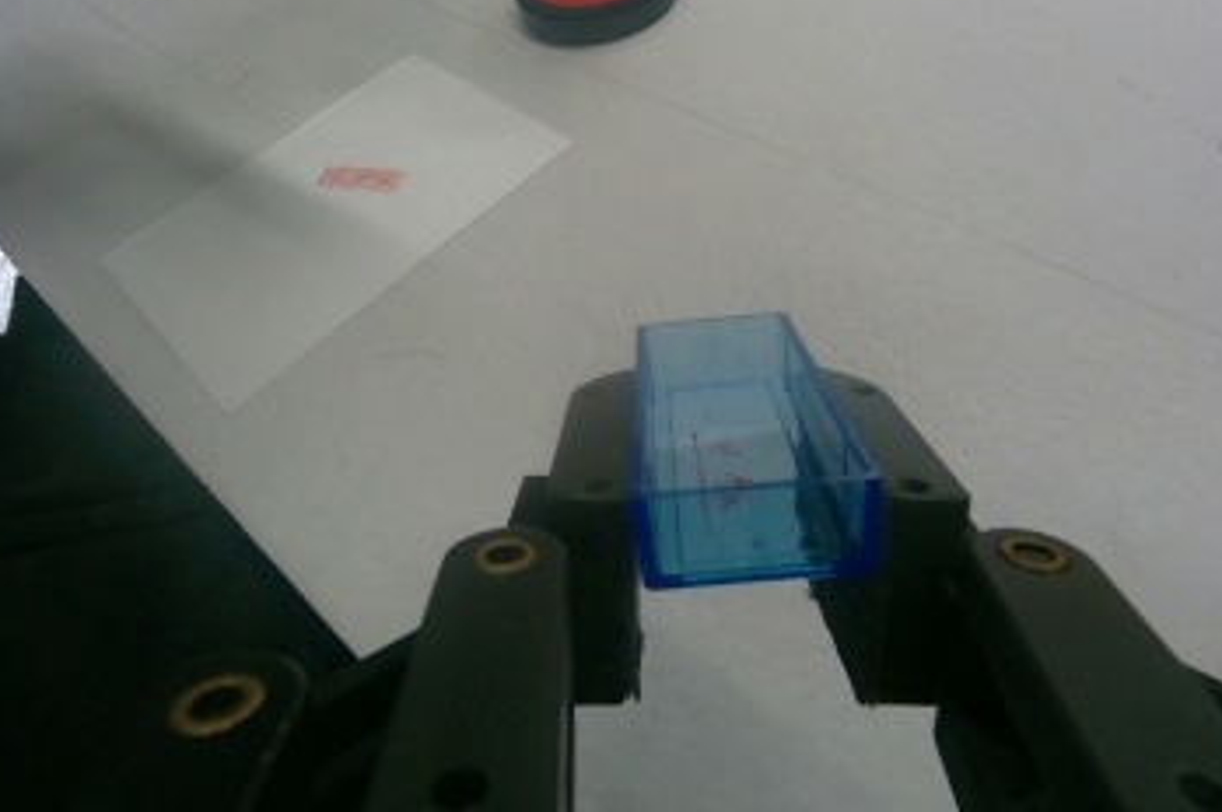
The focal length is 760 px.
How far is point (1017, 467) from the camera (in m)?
0.18
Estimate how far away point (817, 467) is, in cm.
8.1
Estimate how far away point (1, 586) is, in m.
0.20
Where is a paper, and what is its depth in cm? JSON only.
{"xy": [260, 264], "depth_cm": 26.7}
